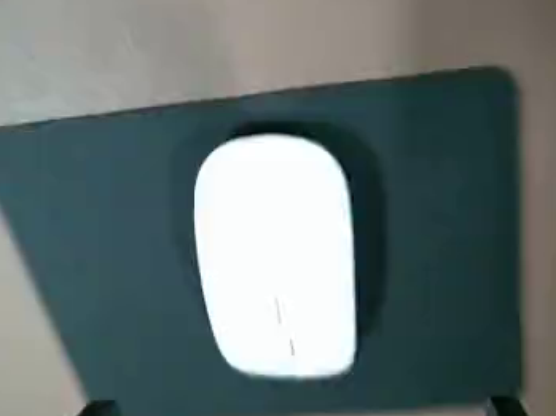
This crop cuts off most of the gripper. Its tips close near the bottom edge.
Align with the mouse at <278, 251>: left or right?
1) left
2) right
1
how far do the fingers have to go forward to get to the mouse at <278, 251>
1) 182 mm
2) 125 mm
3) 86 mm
3
